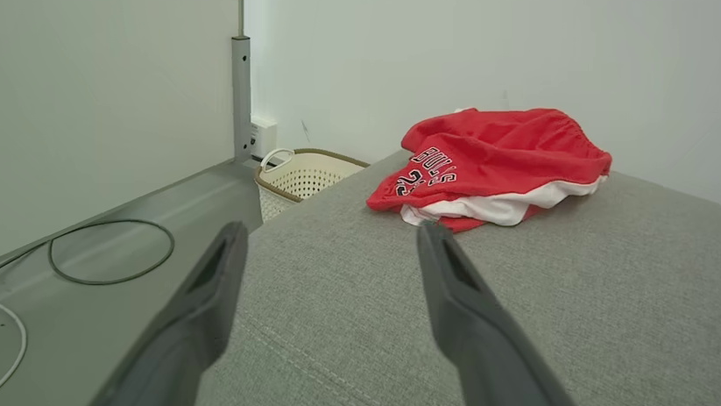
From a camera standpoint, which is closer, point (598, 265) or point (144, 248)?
point (598, 265)

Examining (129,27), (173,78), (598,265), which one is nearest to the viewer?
(598,265)

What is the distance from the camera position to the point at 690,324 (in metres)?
0.290

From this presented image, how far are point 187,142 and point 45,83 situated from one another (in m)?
0.300

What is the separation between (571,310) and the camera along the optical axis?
0.297 m

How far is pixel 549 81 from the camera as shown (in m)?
0.702

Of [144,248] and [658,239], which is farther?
[144,248]

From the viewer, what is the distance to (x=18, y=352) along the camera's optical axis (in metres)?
0.579

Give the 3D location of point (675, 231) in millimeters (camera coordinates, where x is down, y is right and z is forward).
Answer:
(25, 272, 388)

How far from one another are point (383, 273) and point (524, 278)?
101 mm

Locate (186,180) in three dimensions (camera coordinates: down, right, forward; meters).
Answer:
(-0.051, -0.389, 0.922)

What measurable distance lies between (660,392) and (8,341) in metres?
0.784

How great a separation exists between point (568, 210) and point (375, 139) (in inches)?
21.42

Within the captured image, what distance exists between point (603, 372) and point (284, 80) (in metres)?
0.883

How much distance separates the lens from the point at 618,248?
0.357m

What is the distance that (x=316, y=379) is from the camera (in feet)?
0.865

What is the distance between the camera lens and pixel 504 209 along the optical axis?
1.196ft

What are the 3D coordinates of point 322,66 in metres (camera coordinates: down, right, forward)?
(-0.296, -0.084, 0.915)

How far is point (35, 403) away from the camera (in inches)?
20.25

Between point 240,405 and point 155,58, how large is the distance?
704mm

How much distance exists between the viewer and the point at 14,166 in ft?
2.009

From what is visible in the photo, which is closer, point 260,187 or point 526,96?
point 526,96

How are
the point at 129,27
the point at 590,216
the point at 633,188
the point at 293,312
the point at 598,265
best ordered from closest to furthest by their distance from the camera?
1. the point at 293,312
2. the point at 598,265
3. the point at 590,216
4. the point at 633,188
5. the point at 129,27
